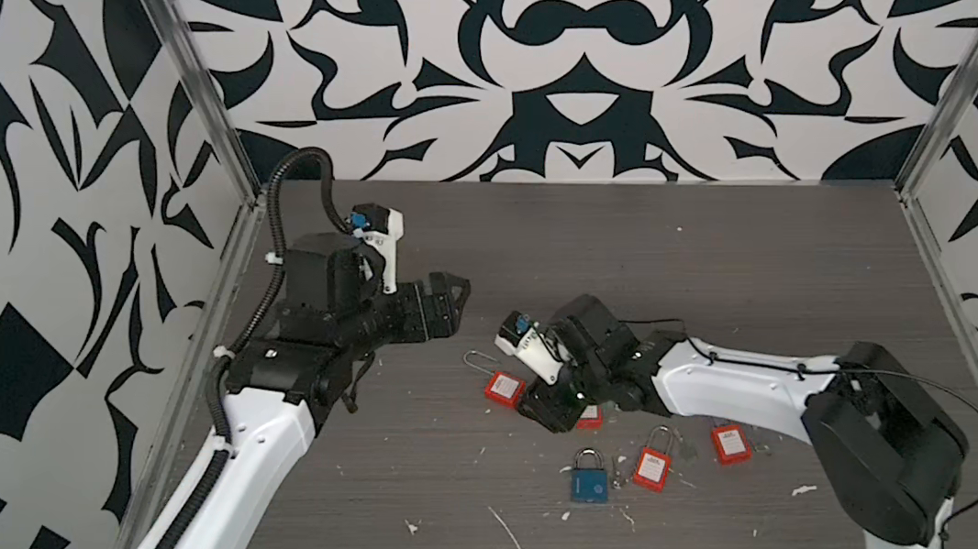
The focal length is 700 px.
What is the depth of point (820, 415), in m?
0.51
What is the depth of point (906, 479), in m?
0.51
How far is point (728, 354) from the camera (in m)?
0.64
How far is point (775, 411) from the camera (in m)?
0.57
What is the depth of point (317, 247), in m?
0.61
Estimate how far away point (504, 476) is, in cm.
90.4
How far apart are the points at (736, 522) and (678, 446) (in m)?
0.12
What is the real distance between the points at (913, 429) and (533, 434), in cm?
52.3
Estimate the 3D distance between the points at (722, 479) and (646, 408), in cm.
26.6
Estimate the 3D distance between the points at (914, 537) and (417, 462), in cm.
60.6
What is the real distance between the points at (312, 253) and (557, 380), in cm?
35.2
